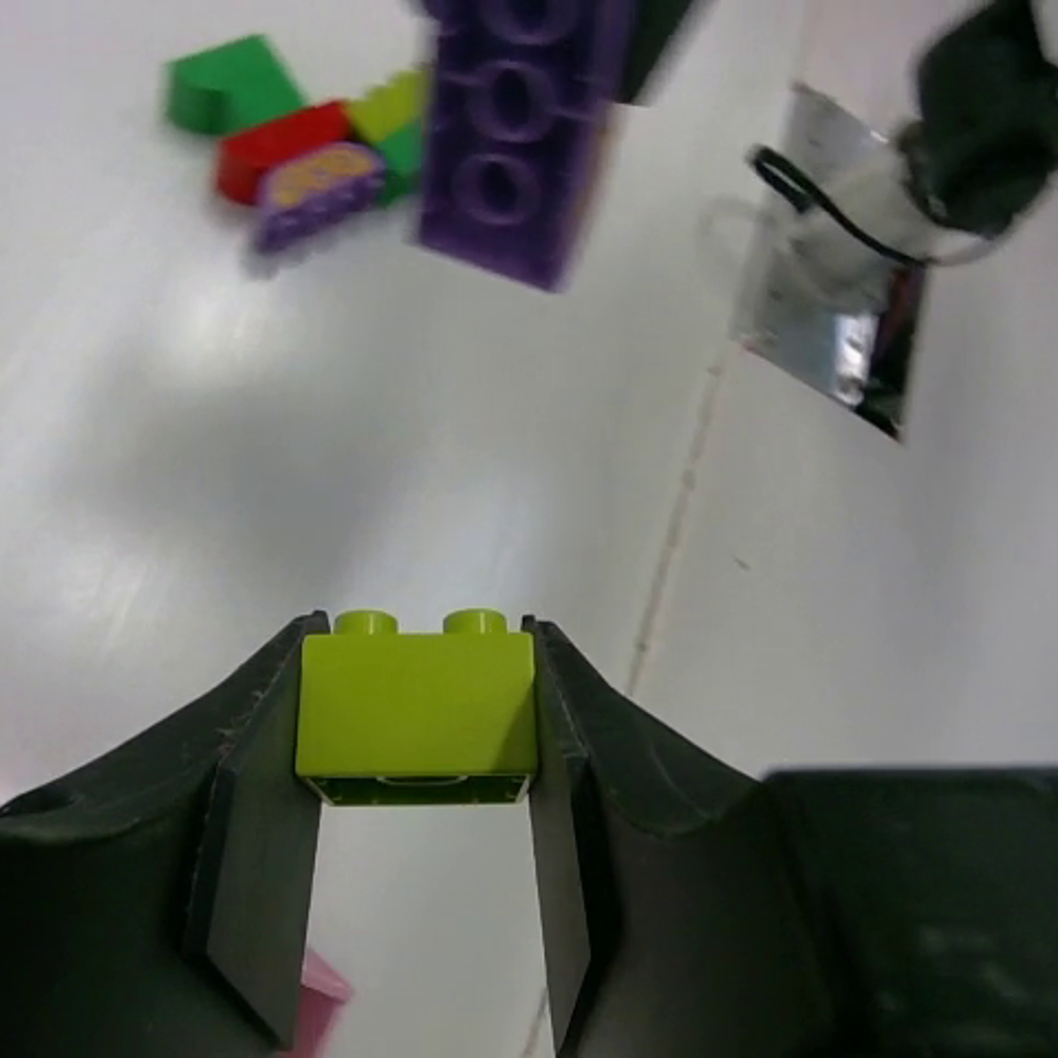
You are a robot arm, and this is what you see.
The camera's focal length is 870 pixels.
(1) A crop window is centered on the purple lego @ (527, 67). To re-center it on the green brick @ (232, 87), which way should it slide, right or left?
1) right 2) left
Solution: 2
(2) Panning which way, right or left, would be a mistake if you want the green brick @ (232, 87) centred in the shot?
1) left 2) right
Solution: 2
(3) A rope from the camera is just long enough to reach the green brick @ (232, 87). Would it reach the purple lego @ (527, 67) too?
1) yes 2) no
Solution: 1
